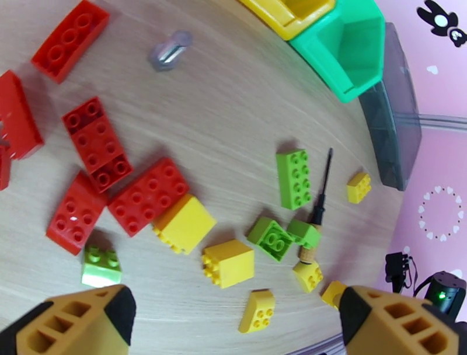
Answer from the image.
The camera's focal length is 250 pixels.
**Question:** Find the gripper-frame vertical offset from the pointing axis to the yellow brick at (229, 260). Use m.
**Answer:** down: 0.078 metres

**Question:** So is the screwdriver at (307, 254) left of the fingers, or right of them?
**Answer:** right

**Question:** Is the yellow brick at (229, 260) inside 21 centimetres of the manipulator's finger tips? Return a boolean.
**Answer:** true

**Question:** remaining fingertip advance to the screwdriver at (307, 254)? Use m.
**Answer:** about 0.168 metres

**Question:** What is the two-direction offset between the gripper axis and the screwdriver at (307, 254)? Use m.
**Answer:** right: 0.093 metres, then down: 0.139 metres

